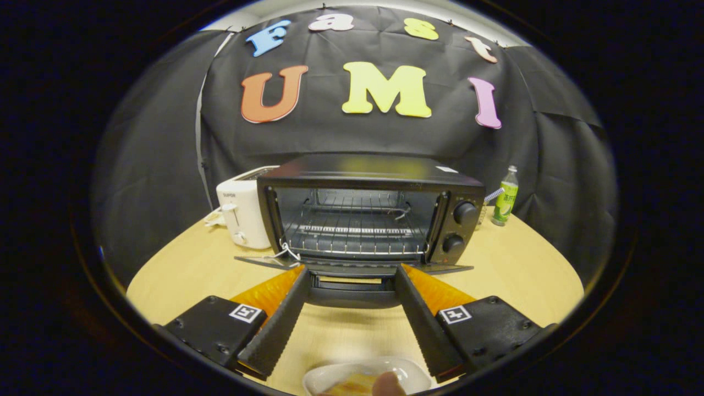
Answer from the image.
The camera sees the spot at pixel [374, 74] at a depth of 0.538 meters.
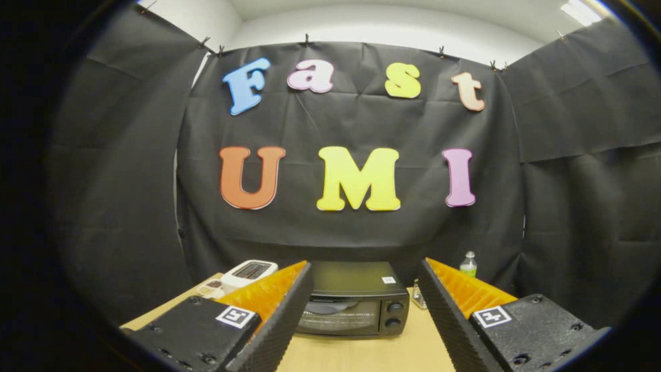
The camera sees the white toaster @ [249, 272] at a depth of 0.575 meters.
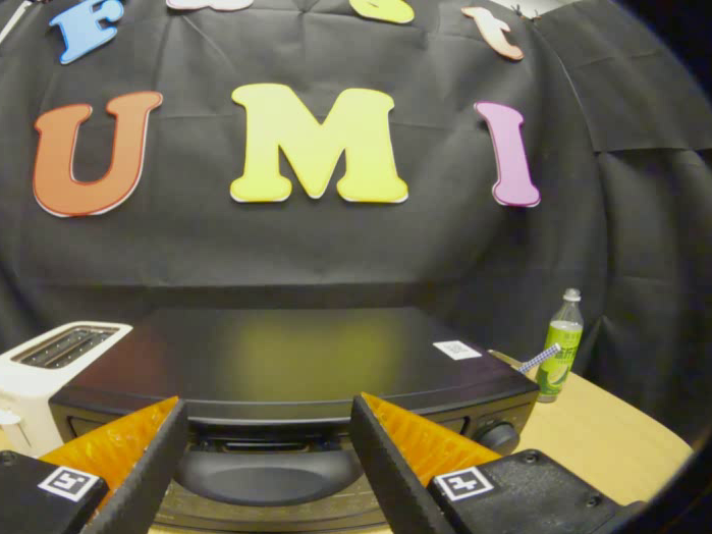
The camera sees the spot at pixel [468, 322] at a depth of 0.707 meters.
